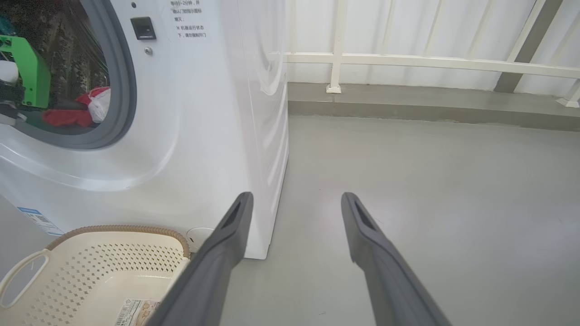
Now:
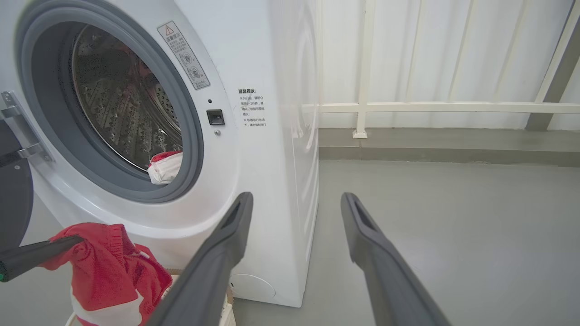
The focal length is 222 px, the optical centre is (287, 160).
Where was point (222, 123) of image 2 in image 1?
[152, 37]
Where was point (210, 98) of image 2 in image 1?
[134, 2]
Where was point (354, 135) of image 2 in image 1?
[328, 89]
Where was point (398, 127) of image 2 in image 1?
[373, 83]
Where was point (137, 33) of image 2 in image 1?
out of view
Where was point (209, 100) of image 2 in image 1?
[133, 4]
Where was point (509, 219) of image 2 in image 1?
[470, 173]
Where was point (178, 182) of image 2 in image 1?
[110, 122]
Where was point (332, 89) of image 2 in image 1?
[306, 36]
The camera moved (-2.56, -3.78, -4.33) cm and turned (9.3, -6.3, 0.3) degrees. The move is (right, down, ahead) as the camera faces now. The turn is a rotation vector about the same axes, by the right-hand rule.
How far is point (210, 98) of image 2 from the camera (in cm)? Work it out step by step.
In image 1: (134, 2)
Lens distortion: too large to triangulate
Depth ≈ 29.0 cm
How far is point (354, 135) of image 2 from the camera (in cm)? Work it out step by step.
In image 1: (328, 89)
Lens distortion: small
Without the rotation = (328, 89) rotated by (-9.3, 6.3, -0.3) degrees = (352, 126)
Parallax in y = 126 - 135 = -9 px, too small to triangulate
Depth ≈ 110.7 cm
